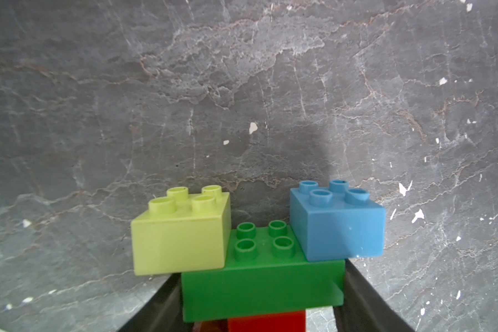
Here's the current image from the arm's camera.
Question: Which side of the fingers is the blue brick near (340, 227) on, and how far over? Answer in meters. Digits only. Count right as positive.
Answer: +0.029

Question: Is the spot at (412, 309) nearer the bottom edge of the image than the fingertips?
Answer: yes

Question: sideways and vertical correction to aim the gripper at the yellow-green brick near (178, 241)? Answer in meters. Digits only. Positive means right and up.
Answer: (-0.031, +0.033)

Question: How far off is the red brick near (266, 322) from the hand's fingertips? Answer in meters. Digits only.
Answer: 0.023

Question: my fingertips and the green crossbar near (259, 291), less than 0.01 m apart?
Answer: no

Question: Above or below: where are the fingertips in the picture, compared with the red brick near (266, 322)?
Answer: above

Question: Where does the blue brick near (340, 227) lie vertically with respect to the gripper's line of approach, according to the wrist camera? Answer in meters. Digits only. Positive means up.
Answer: +0.033

